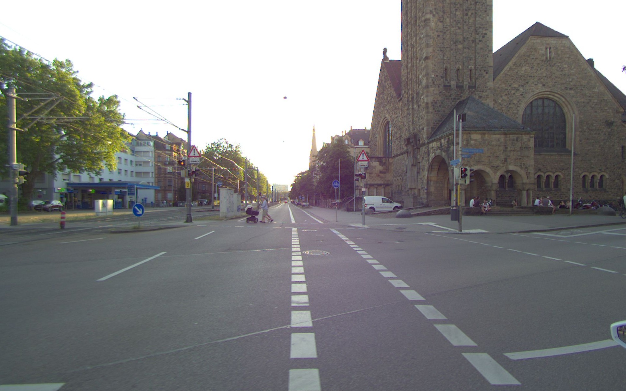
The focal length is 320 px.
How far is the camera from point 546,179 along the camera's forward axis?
116 feet

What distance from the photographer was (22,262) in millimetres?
6958

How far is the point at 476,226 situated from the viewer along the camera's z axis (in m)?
16.9

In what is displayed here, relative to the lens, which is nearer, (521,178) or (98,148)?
(521,178)

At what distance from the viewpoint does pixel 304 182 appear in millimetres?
63556

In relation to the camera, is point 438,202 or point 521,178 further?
point 438,202

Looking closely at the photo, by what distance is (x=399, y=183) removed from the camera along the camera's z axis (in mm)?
40046

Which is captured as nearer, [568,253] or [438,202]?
[568,253]

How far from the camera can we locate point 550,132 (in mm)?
35961

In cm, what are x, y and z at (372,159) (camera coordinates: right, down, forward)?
(755, -490, 4214)

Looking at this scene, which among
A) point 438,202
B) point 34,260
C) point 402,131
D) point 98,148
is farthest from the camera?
point 98,148

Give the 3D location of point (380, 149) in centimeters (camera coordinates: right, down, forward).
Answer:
(997, -712, 4874)

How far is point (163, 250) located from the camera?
339 inches

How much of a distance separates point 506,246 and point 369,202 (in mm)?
24789

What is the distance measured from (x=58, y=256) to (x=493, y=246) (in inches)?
460

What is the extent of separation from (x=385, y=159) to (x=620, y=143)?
87.3 ft

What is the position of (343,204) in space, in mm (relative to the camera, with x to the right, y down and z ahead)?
(4071, 862, 46749)

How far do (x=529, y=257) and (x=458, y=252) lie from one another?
1.60 meters

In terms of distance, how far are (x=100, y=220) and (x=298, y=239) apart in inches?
609

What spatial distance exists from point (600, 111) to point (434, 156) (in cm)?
2133

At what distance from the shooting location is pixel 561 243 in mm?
9944

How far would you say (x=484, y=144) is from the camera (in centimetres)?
2700

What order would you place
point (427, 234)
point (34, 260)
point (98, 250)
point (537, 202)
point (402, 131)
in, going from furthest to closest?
point (402, 131) > point (537, 202) > point (427, 234) > point (98, 250) > point (34, 260)
